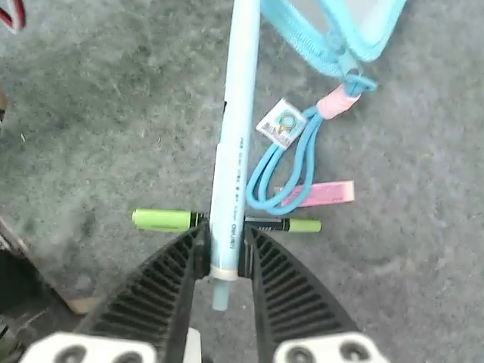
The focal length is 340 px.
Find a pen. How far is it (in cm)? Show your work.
Pixel: (238, 113)
Edges: (216, 153), (247, 156)
Apparent size = sqrt((247 - 216)^2 + (156 - 153)^2) = 31 px
Actual size: about 1.2 cm
Depth = focal length * actual size / apparent size = 340 * 1.2 / 31 = 13.2 cm
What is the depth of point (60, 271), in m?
0.24
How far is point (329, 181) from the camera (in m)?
0.27
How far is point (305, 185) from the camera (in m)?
0.26
